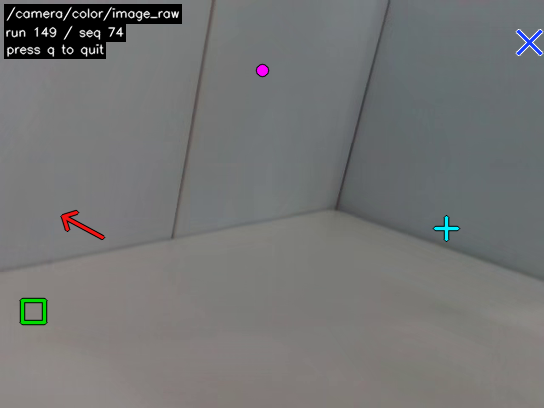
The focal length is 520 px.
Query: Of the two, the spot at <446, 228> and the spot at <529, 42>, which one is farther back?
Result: The spot at <446, 228>.
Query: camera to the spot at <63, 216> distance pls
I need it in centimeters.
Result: 41.5 cm.
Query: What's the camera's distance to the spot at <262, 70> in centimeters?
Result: 54.4 cm.
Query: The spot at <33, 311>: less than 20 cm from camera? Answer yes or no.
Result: No.
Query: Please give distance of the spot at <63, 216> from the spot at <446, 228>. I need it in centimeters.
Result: 53.3 cm.
